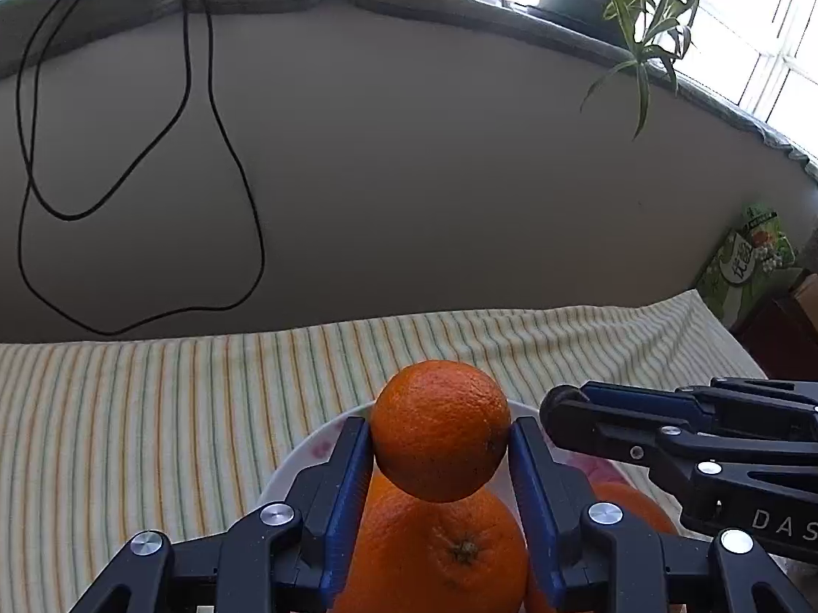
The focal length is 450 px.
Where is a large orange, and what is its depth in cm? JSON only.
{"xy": [439, 423], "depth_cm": 9.7}
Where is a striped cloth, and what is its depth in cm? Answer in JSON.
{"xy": [99, 459], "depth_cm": 15.8}
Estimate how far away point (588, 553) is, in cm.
6.8
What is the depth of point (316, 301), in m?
0.484
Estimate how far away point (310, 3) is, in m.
0.271
